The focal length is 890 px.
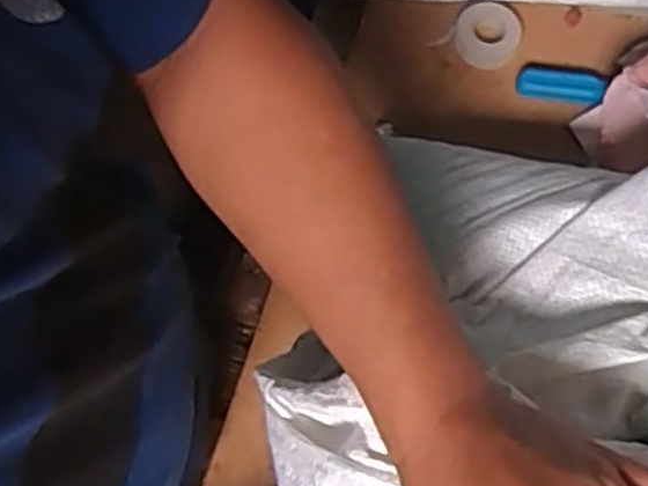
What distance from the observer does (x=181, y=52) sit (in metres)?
0.379

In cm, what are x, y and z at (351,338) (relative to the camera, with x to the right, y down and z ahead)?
(1.2, 4.1, 38.7)

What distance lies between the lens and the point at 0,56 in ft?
0.912

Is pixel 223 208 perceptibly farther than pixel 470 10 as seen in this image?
No

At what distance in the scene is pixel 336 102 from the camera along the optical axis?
0.385 m

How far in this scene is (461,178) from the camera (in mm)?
549

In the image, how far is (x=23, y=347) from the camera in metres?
0.324

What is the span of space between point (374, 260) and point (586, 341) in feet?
0.501

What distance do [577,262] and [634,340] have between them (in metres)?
0.059

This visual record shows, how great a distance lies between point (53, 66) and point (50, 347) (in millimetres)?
104

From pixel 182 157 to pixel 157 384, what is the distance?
0.106 meters

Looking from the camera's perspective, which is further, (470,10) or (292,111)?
(470,10)

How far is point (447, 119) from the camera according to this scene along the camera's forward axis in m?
0.691

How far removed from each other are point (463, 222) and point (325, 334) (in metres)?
0.152

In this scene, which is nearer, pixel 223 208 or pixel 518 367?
pixel 223 208

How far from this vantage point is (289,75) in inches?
15.01

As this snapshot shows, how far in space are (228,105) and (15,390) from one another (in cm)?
14.0

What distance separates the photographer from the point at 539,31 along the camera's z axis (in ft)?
2.253

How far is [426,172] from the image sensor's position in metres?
0.559

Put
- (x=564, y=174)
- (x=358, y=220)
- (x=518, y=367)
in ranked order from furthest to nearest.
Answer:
1. (x=564, y=174)
2. (x=518, y=367)
3. (x=358, y=220)

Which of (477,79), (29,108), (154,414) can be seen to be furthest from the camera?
(477,79)

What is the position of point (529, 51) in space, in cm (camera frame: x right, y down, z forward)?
(16.2, -15.1, 68.1)

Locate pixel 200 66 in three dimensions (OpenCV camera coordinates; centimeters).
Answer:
(-5.2, -7.5, 37.6)
